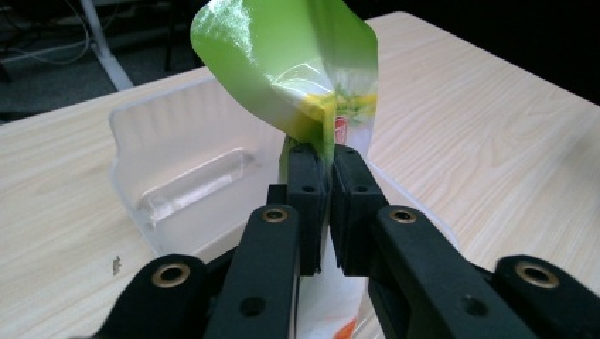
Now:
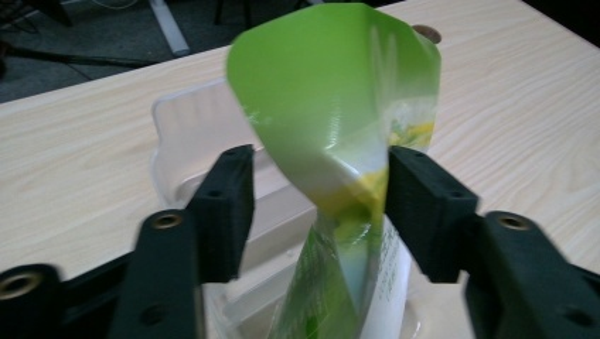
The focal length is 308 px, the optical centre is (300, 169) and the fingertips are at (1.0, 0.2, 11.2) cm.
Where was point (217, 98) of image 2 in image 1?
[172, 109]
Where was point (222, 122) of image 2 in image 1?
[179, 133]
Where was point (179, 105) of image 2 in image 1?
[135, 113]
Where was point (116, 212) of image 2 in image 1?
[75, 231]
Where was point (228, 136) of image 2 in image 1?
[185, 148]
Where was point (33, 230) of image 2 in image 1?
out of view
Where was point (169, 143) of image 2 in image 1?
[127, 153]
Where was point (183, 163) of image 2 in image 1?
[142, 176]
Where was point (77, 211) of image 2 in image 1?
[31, 235]
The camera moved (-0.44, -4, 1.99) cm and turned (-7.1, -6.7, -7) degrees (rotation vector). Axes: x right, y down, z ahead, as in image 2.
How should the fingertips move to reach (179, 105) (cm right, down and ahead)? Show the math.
Match in image 1: (135, 113)
Lens distortion: small
With the camera's turn undone = (135, 113) rotated by (7.1, 6.7, 7) degrees = (184, 59)
Disparity in y = 59 - 105 = -46 px
Pixels from centre = 59 - 169 = -110 px
Depth = (focal length * move down - pixels from centre * move ahead) / disparity = (308 * (-4) - (-110) * 1.99) / (-46) = (-1232 - (-218.9)) / (-46) = -1013.1 / (-46) = 22.0 cm
Right of the camera = (x - centre x) * depth / focal length = (179 - 300) * 22.0 / 308 = -8.6 cm
Down from the camera = (y - centre y) * depth / focal length = (105 - 169) * 22.0 / 308 = -4.6 cm
Offset = (right, down, depth) - fingertips = (-8.6, -4.6, 22.0) - (1.0, 0.2, 11.2) = (-9.6, -4.8, 10.8) cm
Between the fingers? no
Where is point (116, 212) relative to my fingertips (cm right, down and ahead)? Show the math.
Match in image 1: (75, 231)
Lens distortion: small
With the camera's turn undone = (75, 231) rotated by (7.1, 6.7, 7) degrees = (125, 166)
Disparity in y = 166 - 212 = -46 px
Pixels from centre = 166 - 169 = -3 px
Depth = (focal length * move down - pixels from centre * move ahead) / disparity = (308 * (-4) - (-3) * 1.99) / (-46) = (-1232 - (-5.97)) / (-46) = -1226.03 / (-46) = 26.7 cm
Right of the camera = (x - centre x) * depth / focal length = (116 - 300) * 26.7 / 308 = -16.0 cm
Down from the camera = (y - centre y) * depth / focal length = (212 - 169) * 26.7 / 308 = 3.7 cm
Offset = (right, down, depth) - fingertips = (-16.0, 3.7, 26.7) - (1.0, 0.2, 11.2) = (-17.0, 3.5, 15.5) cm
Between the fingers? no
